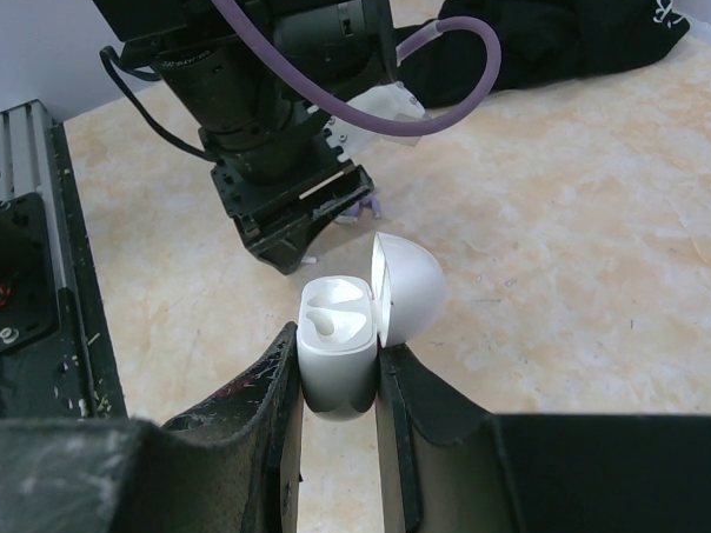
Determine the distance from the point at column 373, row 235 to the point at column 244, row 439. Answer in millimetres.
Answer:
362
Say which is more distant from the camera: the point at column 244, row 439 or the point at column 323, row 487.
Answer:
point at column 323, row 487
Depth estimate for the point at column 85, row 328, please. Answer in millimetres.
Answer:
406
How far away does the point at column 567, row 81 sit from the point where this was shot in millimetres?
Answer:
512
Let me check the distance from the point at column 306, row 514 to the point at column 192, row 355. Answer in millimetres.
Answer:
154
